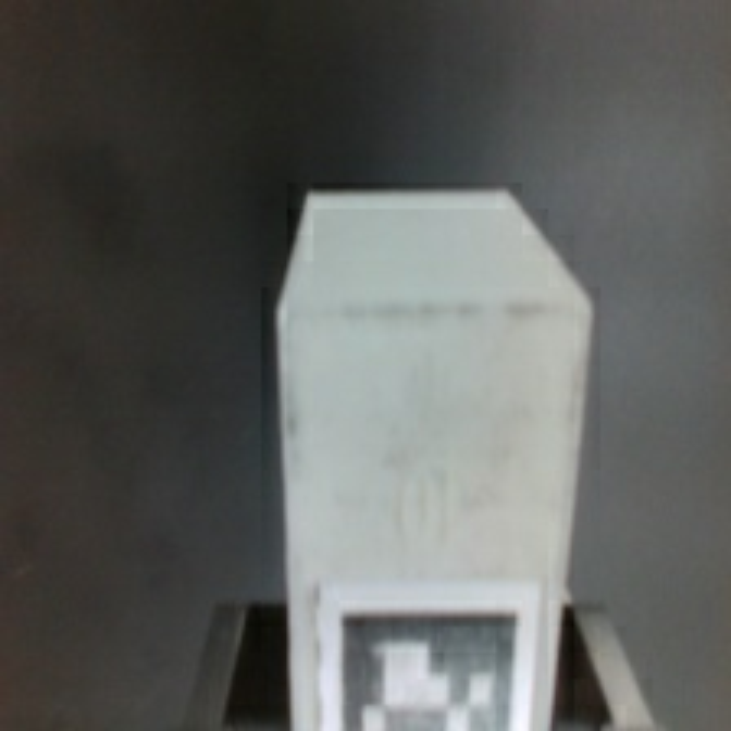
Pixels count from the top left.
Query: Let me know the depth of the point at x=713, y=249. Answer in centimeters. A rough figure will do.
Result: 14 centimetres
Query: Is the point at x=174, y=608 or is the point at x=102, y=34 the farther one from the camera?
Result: The point at x=174, y=608
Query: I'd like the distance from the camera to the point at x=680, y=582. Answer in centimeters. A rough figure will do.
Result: 16 centimetres
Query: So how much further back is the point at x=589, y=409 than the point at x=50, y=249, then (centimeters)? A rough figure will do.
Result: 2 centimetres
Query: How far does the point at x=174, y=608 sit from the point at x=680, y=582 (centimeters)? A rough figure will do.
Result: 15 centimetres
